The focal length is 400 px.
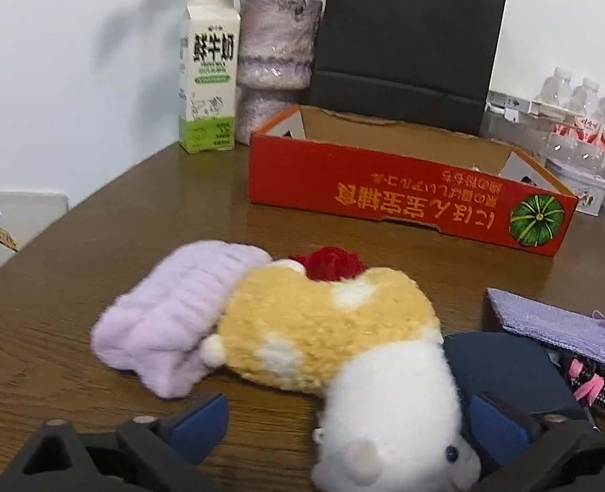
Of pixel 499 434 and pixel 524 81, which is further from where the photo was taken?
pixel 524 81

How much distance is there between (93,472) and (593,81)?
80.5cm

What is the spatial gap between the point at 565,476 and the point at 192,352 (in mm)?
161

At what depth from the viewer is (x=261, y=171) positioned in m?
0.381

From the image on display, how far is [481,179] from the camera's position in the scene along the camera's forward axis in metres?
0.343

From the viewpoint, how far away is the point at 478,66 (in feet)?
1.637

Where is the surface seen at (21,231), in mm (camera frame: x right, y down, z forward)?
(-742, -63, 875)

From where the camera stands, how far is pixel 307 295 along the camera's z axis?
174mm

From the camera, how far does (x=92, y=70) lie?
690 mm

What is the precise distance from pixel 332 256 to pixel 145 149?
0.648m

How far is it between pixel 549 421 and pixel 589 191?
1.983 ft

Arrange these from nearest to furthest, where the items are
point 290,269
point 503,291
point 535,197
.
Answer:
point 290,269, point 503,291, point 535,197

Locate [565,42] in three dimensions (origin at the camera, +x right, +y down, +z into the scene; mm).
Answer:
(449, -385, 543)

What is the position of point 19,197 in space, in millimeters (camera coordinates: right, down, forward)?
(-717, -145, 832)

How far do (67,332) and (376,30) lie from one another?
0.525m

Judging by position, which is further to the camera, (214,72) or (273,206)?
(214,72)

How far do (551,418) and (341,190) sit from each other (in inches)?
12.06

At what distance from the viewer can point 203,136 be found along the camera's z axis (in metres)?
0.561

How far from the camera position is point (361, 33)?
518mm

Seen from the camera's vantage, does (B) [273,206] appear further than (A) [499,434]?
Yes

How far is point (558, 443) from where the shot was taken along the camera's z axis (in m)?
0.070

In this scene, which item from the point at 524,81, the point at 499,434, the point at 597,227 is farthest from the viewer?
the point at 524,81

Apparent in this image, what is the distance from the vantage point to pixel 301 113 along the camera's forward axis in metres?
0.566
